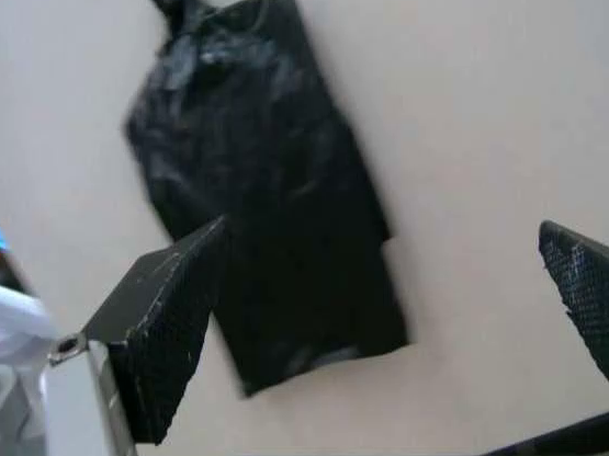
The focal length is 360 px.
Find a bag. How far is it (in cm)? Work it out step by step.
Pixel: (260, 207)
Endpoints: (152, 203), (348, 122)
Span in pixels = √((348 - 152)² + (203 - 122)²) = 212 px
Actual span ≈ 32.2 cm
Depth = focal length · actual span / span in pixels = 360 · 32.2 / 212 = 54.7 cm
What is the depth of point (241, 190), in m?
0.521
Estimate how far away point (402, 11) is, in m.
0.464
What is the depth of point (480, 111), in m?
0.476
